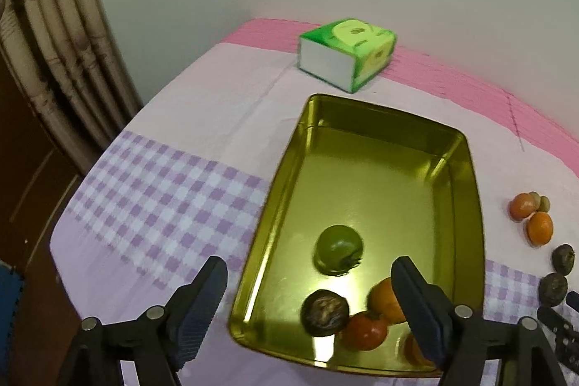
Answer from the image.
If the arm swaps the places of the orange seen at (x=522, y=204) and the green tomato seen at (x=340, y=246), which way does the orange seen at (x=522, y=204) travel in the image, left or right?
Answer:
left
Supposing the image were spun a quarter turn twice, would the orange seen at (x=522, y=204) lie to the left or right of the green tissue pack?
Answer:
left
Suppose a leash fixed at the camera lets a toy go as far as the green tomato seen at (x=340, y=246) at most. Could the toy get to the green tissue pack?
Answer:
no
